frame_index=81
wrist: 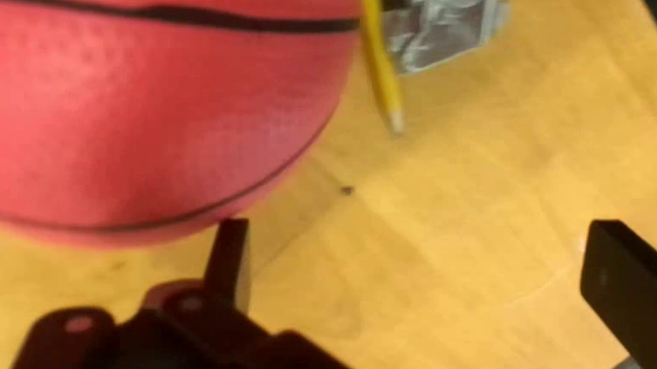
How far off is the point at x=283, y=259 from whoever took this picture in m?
0.284 m
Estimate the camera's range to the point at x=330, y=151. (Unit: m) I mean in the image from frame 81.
0.261 m
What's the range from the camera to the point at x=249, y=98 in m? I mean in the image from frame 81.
0.130 m
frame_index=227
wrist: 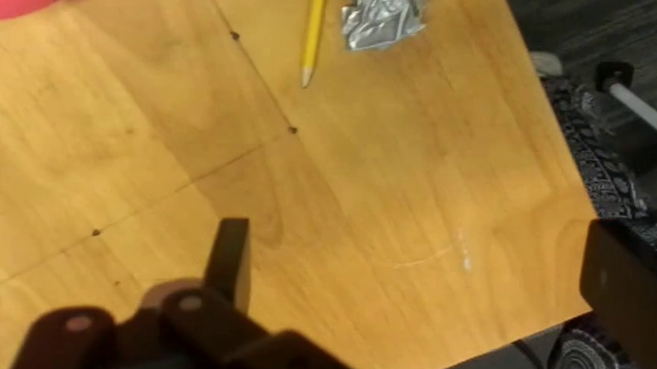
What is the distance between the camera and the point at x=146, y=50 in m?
0.364 m
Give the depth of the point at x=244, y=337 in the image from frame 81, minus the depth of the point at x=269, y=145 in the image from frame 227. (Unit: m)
-0.293 m
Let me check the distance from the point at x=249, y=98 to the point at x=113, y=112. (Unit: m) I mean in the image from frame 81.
0.028 m
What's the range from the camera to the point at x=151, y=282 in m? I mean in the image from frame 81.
0.270 m
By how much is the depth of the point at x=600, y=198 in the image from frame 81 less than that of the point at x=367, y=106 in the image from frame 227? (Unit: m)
0.069 m
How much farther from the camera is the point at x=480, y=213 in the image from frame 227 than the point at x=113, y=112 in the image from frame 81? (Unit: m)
0.307 m
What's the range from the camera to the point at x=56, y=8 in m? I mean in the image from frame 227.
0.350 m
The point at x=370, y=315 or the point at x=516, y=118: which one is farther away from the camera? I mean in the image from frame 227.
the point at x=370, y=315
